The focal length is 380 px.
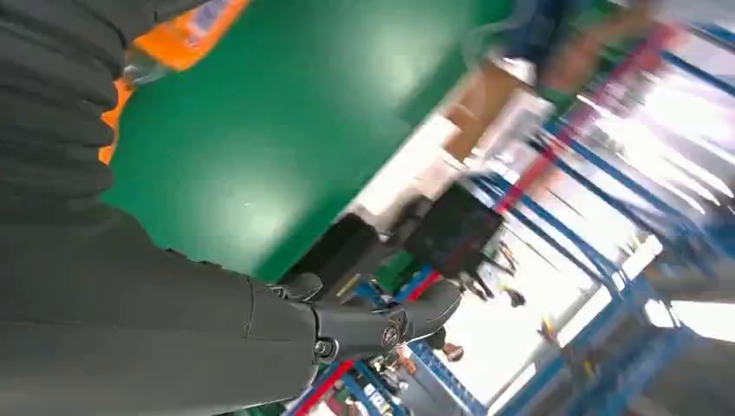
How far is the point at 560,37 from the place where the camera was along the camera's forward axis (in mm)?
660

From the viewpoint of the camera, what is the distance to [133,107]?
30.7 cm

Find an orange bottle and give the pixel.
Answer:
[173, 39]

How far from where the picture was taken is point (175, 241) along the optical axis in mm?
475
